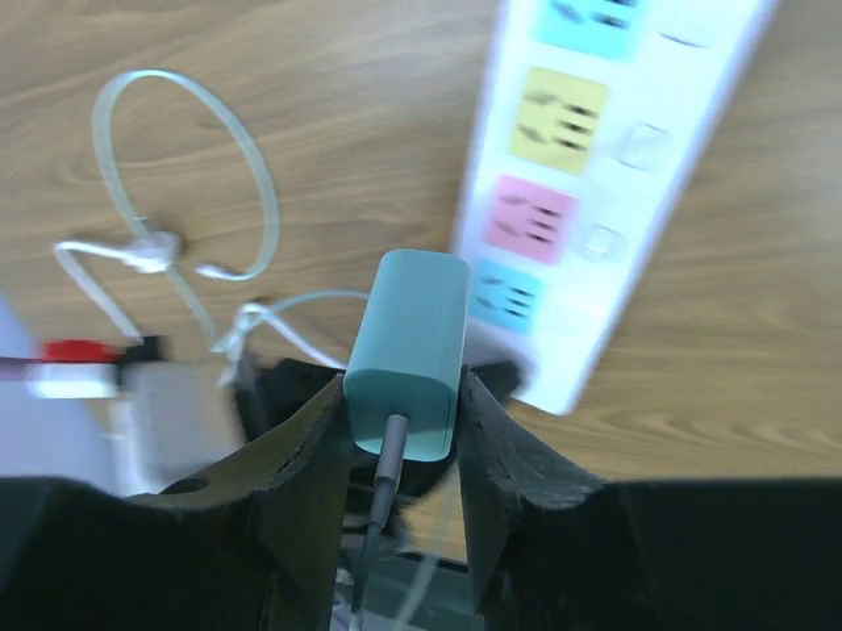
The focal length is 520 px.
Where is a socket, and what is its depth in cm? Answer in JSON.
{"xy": [562, 105], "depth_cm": 18.5}
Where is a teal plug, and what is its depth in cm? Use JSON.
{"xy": [404, 367], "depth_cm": 12.5}
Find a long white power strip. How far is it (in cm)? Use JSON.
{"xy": [607, 95], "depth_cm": 17.8}
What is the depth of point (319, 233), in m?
0.309
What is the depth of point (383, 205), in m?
0.279
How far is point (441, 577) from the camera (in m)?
0.485
